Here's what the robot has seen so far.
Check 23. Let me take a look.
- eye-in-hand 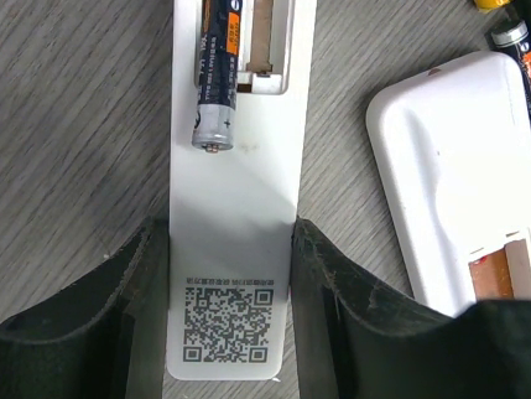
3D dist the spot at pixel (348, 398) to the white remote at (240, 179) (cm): 6.9
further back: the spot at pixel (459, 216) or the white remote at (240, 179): spot at pixel (459, 216)
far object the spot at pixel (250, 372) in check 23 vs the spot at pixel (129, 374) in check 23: spot at pixel (250, 372) in check 23
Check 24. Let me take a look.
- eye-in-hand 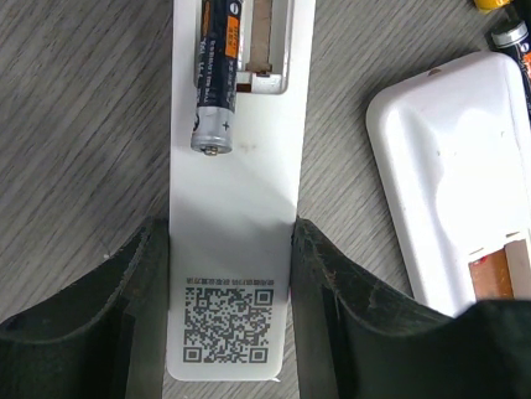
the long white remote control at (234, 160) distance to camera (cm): 12.6
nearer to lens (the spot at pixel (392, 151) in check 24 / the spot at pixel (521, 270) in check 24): spot at pixel (392, 151) in check 24
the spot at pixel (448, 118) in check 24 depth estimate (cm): 14.3
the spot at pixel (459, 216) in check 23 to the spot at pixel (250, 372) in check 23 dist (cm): 7.9
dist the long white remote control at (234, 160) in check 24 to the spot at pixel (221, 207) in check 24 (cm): 1.3
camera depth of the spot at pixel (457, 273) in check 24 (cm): 16.1
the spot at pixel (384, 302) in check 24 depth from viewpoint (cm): 8.4
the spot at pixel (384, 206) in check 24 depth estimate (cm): 16.9
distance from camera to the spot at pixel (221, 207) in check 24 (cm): 12.9
